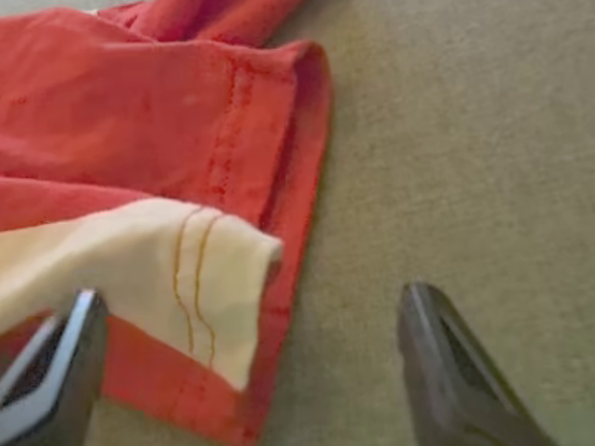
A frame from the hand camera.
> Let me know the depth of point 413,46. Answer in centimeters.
20.4 centimeters.
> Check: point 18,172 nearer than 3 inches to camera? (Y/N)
N.
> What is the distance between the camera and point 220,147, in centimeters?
18.2 centimeters.
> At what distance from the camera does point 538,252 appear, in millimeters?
152 millimeters.
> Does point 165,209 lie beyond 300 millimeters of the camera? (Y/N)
N.
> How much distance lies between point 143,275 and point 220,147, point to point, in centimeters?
5.6 centimeters.
